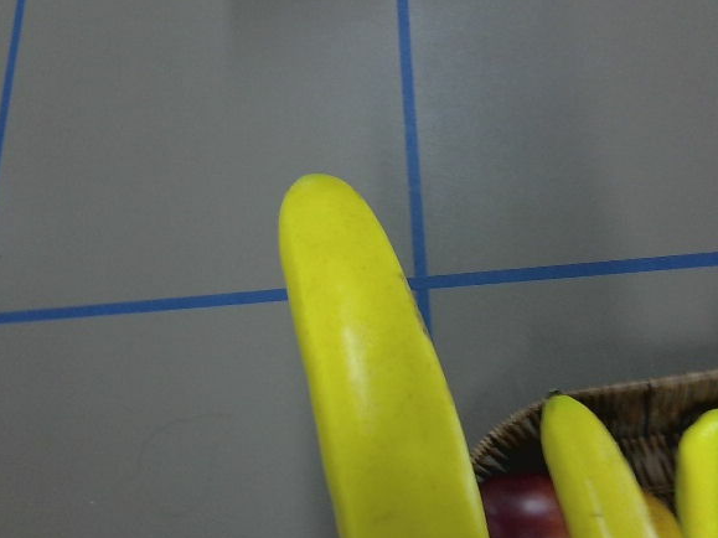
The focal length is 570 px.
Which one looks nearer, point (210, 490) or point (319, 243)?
point (319, 243)

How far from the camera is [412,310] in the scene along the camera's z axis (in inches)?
5.40

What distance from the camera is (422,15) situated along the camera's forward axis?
50.3 cm

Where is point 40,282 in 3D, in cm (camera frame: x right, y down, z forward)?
(-28.3, 1.2, 51.3)

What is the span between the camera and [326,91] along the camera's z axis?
1.650 ft

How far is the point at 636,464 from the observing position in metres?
0.370

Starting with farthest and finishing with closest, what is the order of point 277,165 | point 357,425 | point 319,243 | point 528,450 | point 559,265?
point 277,165 > point 559,265 > point 528,450 > point 319,243 > point 357,425

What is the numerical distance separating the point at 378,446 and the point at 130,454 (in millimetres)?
396

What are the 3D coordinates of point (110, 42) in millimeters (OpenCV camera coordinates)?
(-244, -223, 569)

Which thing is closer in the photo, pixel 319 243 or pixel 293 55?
pixel 319 243

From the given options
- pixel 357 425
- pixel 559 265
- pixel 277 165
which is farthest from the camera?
pixel 277 165

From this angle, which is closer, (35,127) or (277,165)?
(277,165)

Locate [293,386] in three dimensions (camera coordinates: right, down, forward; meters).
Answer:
(-0.050, 0.090, 0.440)

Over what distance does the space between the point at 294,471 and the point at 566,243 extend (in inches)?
10.39

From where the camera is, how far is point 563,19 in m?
0.474

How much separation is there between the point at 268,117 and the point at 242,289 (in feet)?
0.513

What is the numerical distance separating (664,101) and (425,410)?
41.6 cm

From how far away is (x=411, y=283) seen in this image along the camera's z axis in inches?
17.45

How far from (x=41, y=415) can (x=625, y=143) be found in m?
0.518

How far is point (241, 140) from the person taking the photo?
0.508 meters

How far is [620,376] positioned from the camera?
392 mm

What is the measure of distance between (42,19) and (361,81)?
0.355 m

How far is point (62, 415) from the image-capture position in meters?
0.475
